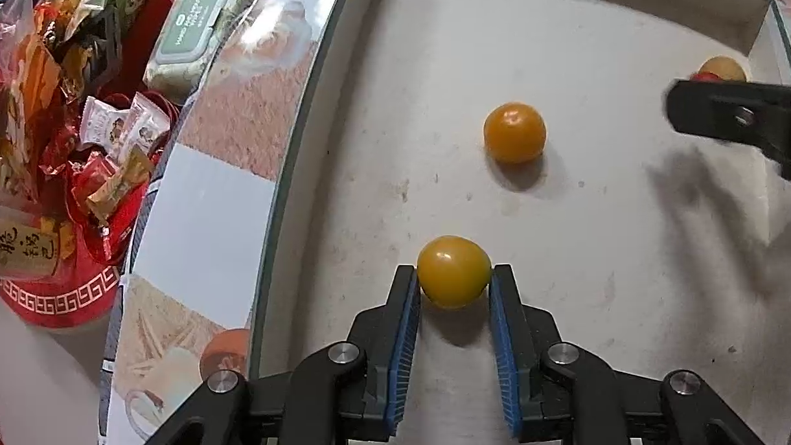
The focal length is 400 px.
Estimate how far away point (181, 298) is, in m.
0.130
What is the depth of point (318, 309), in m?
0.130
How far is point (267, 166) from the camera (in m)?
0.147
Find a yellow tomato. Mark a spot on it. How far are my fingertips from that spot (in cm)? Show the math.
Where the fingertips would meet: pixel (453, 278), depth ≈ 13.1 cm
Yellow tomato: pixel (452, 265), depth ≈ 11.1 cm
Forward = object depth − fingertip depth = 11.1 − 13.1 = -2.0 cm
Right of the fingertips ≈ 0.0 cm
Down from the fingertips ≈ -0.9 cm
Distance = √(forward² + right² + down²) = √((-2.0)² + 0.0² + (-0.9)²) = 2.2 cm
